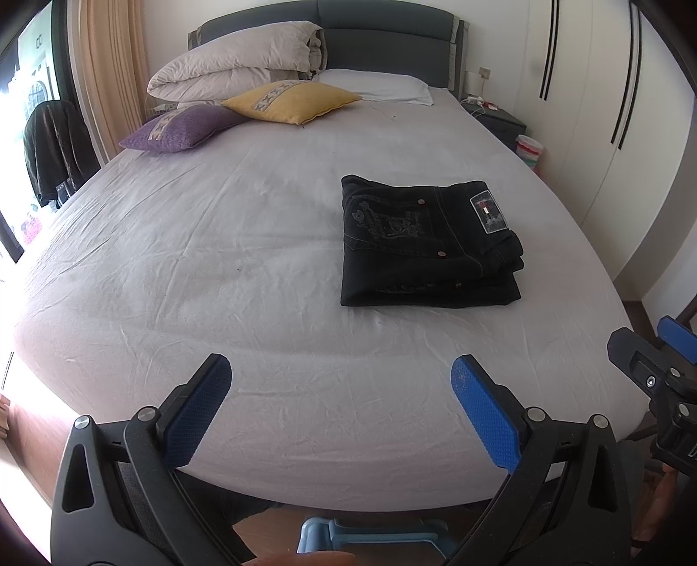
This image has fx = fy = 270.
If you measured straight from the point at (183, 83) to the white bed sheet at (218, 261) with a ruler, what would you get in cm? A rough figure will do. Digits only. 179
If I'm looking through this camera, how far away is the white bed sheet at (218, 261) in cm? A rough figure will do. Digits only. 37
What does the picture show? A bedroom seen past a gripper's open jaws, with a folded black garment lying on a large bed with a pale sheet, and pillows and a duvet near the headboard.
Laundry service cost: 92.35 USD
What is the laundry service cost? The laundry service costs 92.35 USD.
Length of the straight line joining the point at (519, 264) and the point at (289, 55) in cm? A rough figure will do. Digits only. 164
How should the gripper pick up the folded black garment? Pinch its folded edge gently
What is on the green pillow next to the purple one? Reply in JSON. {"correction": "The pillow next to the purple one is yellow, not green", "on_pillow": "a patterned band"}
